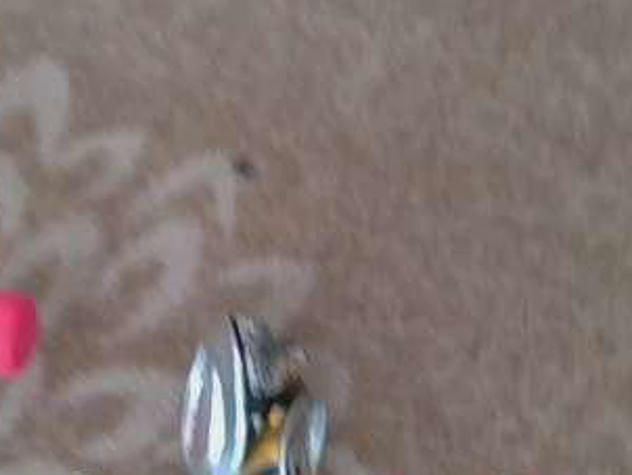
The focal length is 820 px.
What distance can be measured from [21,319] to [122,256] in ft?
0.213

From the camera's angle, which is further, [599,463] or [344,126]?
[344,126]

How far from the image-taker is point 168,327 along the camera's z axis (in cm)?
34.1

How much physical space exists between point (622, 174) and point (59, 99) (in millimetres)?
258

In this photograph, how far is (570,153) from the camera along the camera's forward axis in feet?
1.250

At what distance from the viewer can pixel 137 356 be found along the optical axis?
33.4 cm

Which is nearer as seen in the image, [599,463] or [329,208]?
[599,463]

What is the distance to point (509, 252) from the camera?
0.361 meters

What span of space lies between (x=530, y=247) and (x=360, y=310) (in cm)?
8.0

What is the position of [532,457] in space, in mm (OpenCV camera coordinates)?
(86, 88, 326)

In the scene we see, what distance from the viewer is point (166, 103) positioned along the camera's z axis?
38.1cm

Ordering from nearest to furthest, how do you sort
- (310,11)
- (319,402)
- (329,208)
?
(319,402) < (329,208) < (310,11)

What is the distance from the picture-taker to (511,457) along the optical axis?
0.326 metres

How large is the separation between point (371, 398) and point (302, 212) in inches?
3.44

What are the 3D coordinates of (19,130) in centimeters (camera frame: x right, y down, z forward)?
(-13.6, -4.9, 37.2)

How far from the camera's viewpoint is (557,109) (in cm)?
39.0

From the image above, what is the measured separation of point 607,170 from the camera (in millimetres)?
379
